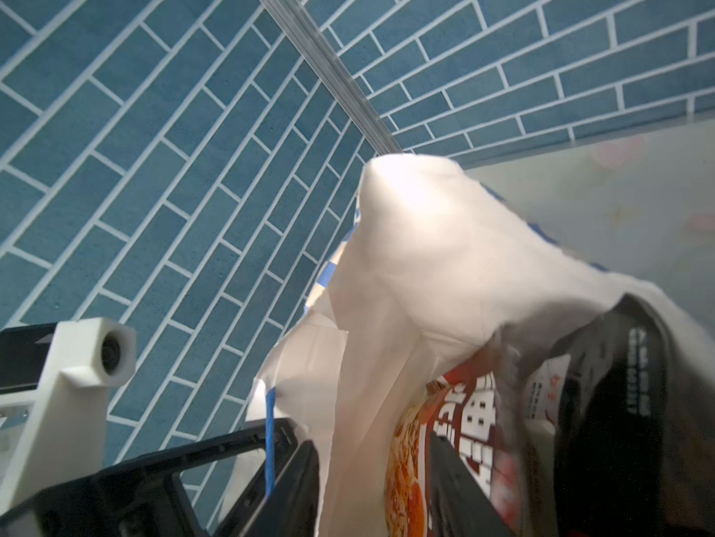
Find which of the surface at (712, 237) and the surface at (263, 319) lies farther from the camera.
surface at (263, 319)
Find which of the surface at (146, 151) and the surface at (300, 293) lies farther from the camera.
surface at (300, 293)
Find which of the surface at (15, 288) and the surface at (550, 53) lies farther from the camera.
surface at (550, 53)
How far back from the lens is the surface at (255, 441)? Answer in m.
0.13
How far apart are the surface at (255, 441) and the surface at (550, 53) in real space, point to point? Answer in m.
0.49
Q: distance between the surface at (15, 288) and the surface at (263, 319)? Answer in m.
0.27
